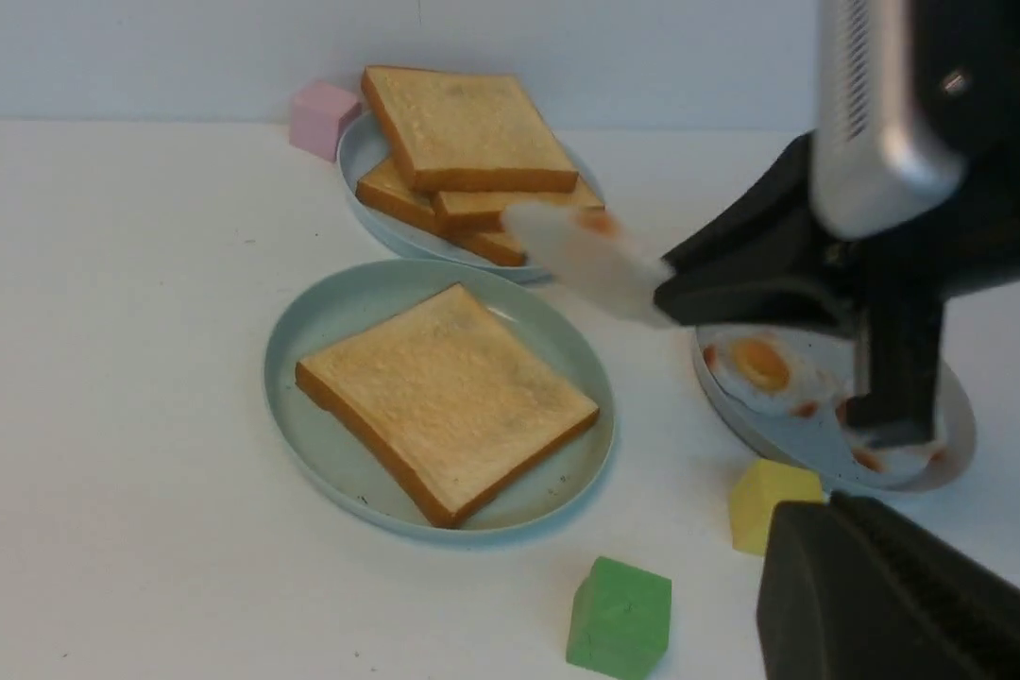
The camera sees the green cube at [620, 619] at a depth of 35.0 centimeters.
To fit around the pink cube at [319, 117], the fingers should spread 3.8 centimeters.
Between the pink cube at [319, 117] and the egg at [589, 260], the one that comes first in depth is the egg.
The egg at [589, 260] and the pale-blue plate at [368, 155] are 28.5 centimeters apart.
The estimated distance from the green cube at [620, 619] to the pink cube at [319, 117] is 37.3 centimeters.
